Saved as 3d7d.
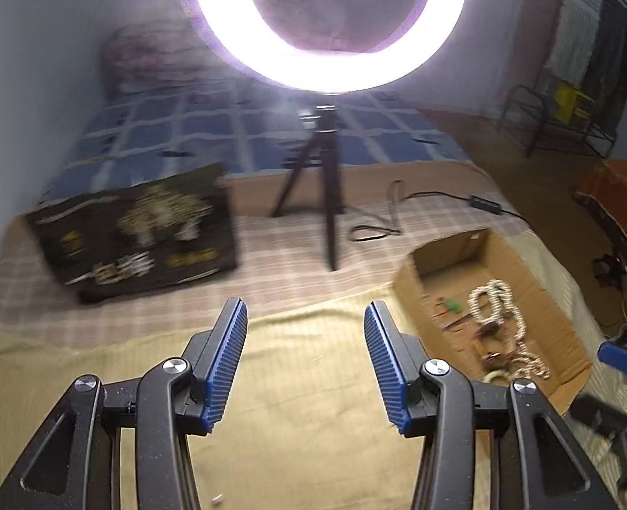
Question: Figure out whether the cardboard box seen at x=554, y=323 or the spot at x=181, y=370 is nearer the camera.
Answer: The spot at x=181, y=370.

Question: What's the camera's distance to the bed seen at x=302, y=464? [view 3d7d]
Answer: 24.3 centimetres.

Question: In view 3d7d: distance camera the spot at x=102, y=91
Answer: 72.9 centimetres.

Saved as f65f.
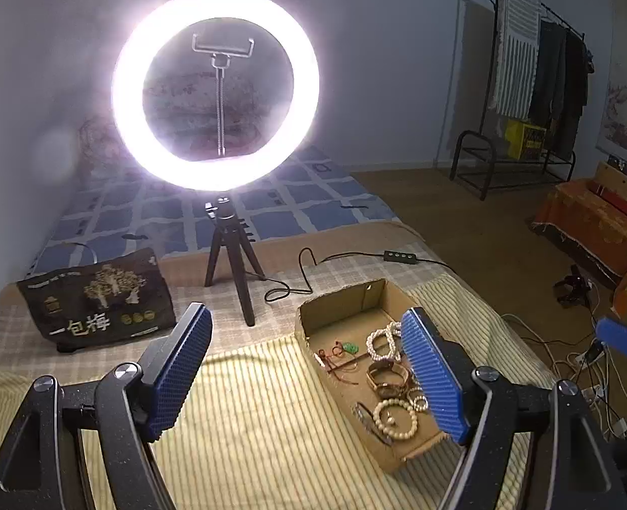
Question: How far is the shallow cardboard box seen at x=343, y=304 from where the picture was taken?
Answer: 48.4 centimetres.

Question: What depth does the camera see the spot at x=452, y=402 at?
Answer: 7.8 centimetres.

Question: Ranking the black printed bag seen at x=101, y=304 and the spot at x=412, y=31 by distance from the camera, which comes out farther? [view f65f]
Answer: The spot at x=412, y=31.

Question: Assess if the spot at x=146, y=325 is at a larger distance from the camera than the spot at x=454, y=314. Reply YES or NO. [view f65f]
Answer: NO.

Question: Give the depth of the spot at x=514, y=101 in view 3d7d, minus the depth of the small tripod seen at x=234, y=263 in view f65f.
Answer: 105.2 centimetres.

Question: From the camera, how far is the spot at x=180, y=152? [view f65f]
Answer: 34.6 centimetres.

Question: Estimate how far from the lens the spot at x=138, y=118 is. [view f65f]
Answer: 28.9 centimetres.

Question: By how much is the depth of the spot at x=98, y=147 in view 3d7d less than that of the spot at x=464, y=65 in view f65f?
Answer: 116.1 centimetres.

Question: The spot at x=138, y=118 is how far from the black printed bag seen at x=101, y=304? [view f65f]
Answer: 27.5 centimetres.

